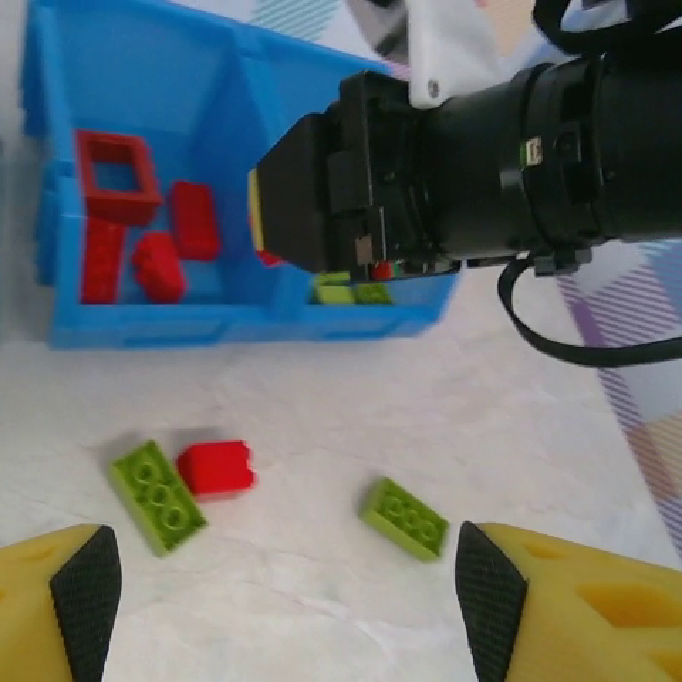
hand right of the blue bin @ column 210, row 88?
Answer:
yep
In the image, to move the lime green brick @ column 151, row 486 to the blue bin @ column 210, row 88, is the direction down or up?
Answer:
up
On which side of the gripper's jaws does the lime green brick @ column 151, row 486 appear in the photo, left or right?
Answer:
left
